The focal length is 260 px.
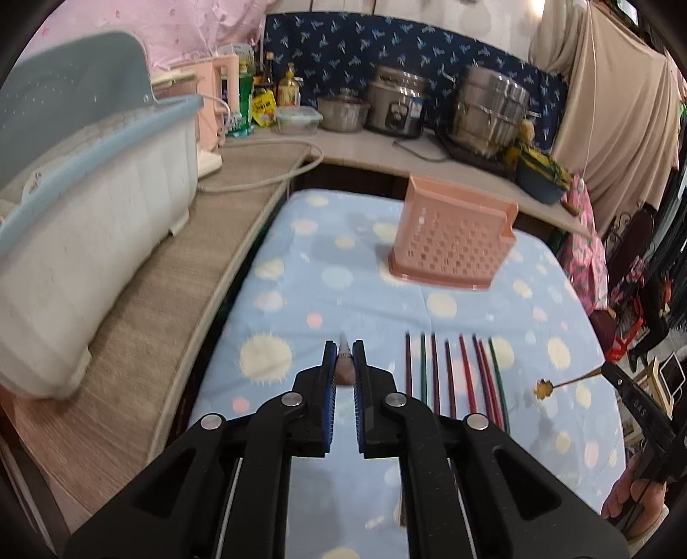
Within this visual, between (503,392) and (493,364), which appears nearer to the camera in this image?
(503,392)

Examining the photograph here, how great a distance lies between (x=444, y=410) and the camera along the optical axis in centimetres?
26.3

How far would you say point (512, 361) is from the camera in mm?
313

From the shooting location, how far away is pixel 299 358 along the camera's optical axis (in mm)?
292

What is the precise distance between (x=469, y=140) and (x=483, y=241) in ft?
2.111

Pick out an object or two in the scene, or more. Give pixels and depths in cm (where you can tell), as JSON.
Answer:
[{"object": "brown chopstick", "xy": [345, 370]}, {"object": "gold spoon", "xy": [544, 387], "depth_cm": 27.2}]

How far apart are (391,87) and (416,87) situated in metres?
0.091

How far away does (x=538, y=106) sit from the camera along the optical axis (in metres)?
0.777

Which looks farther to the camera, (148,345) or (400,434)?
(148,345)

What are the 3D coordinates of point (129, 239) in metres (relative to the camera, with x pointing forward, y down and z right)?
(0.202, -0.040, -0.220)

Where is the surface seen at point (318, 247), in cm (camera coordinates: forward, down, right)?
(42.8, -5.0, -4.2)

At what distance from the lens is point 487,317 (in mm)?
366

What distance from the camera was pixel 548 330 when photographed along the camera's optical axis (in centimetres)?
35.8

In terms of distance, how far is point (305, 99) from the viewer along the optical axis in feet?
3.426

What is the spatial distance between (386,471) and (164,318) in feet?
0.907

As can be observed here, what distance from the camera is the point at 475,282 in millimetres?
401

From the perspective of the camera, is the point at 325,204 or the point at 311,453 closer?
the point at 311,453

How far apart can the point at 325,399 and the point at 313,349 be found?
0.761 ft
